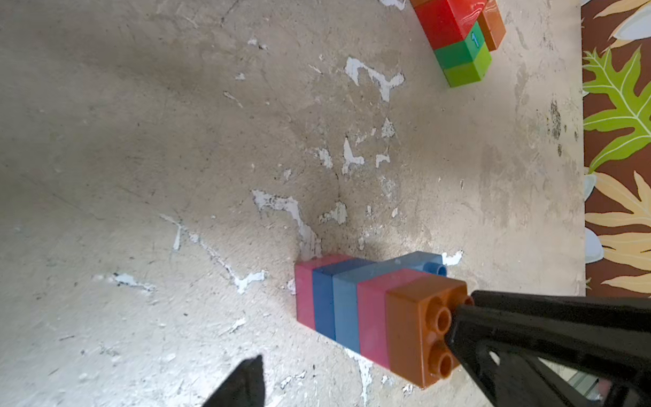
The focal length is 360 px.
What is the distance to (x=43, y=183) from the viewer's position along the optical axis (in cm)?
15.0

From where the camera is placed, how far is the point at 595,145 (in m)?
0.63

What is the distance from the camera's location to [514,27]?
40.6 cm

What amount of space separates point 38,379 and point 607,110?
0.84 meters

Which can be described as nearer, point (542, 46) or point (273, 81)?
point (273, 81)

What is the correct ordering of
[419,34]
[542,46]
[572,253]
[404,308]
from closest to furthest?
[404,308] < [419,34] < [542,46] < [572,253]

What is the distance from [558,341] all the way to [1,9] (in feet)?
0.71

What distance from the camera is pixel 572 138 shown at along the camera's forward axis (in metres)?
0.55

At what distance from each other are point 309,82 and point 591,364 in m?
0.19

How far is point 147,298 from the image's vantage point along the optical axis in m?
0.17

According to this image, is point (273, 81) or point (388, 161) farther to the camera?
point (388, 161)

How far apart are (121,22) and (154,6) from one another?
1.6 centimetres

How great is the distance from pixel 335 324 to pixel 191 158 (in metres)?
0.10

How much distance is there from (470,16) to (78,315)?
307 mm

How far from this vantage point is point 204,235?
18.4 cm

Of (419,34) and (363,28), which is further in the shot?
(419,34)

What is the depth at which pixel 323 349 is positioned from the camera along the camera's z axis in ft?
0.75

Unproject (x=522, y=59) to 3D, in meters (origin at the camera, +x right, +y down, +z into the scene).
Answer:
(0.257, -0.176, 0.421)

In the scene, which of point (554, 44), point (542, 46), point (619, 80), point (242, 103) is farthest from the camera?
point (619, 80)

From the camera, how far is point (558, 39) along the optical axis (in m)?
0.52

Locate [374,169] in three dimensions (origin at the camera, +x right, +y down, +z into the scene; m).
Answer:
(0.036, -0.023, 0.254)

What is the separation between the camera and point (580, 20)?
599mm

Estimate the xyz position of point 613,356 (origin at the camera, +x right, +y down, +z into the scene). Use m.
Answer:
(0.084, 0.042, 0.096)
